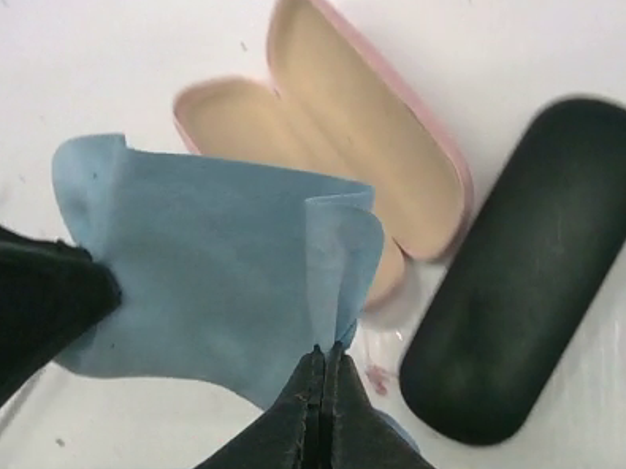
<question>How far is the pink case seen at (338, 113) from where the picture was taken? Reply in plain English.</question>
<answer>The camera is 0.34 m from the pink case seen at (338, 113).</answer>
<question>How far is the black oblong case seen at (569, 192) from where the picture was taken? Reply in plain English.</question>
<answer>The camera is 0.25 m from the black oblong case seen at (569, 192).</answer>
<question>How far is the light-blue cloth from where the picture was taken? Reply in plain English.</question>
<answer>The camera is 0.15 m from the light-blue cloth.</answer>
